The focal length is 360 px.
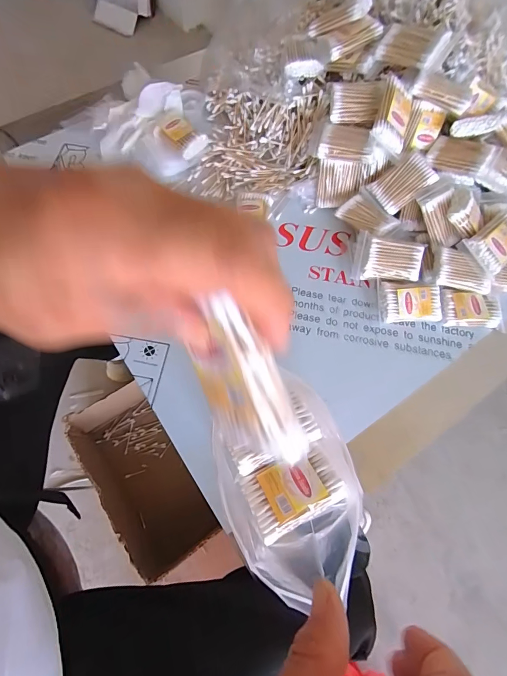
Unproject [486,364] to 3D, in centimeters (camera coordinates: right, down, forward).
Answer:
(31.0, 3.5, 47.5)

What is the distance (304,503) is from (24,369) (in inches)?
8.42

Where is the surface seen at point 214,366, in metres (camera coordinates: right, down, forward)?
(-0.016, 0.012, 0.151)

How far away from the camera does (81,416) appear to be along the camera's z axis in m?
0.748

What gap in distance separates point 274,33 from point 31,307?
2.108 ft

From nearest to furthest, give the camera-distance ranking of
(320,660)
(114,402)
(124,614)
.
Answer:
(320,660) → (124,614) → (114,402)

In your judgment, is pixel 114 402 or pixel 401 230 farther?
pixel 114 402

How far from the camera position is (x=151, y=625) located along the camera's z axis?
333mm

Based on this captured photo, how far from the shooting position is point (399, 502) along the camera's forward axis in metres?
0.828

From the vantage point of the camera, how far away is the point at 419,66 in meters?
0.451

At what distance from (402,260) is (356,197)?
0.387 ft

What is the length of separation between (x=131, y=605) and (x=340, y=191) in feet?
1.897

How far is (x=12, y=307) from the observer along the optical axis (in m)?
0.114

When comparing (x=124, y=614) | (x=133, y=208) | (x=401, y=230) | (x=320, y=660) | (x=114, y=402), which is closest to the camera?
(x=133, y=208)

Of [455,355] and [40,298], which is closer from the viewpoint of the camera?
[40,298]

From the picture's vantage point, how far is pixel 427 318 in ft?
1.586

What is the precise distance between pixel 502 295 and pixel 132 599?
0.588 m

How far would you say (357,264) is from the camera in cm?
48.7

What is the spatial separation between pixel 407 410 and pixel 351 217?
0.897ft

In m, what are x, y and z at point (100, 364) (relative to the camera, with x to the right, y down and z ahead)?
(-0.374, 0.065, 0.873)

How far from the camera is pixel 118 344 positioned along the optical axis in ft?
1.526

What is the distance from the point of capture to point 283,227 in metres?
0.543

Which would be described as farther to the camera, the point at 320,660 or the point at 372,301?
the point at 372,301
